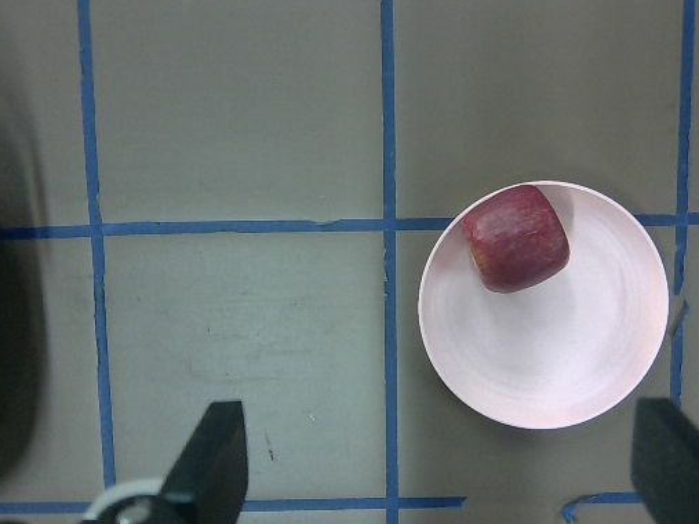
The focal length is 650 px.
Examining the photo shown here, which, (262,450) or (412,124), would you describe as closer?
(412,124)

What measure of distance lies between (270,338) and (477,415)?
18.5 centimetres

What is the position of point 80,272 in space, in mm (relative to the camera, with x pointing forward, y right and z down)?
(543, -219, 8)

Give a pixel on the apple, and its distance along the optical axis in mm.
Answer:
(519, 237), 444 mm

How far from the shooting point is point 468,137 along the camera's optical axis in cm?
51.5

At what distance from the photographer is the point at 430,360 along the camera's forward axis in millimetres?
535

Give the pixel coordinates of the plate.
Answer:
[548,359]

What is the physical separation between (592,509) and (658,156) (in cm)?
30.2

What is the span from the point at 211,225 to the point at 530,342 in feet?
0.912

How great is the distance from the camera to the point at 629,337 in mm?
511

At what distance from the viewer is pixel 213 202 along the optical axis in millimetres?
532

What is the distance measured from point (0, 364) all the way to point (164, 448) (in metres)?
0.152

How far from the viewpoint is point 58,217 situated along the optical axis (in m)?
0.539

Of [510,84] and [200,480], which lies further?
[510,84]

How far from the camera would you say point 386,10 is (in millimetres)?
509

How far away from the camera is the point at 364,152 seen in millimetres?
521

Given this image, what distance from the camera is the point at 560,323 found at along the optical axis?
1.708 ft

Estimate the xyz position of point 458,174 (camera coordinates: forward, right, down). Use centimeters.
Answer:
(51.9, 8.8, -7.1)

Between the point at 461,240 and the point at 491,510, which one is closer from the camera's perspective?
the point at 461,240
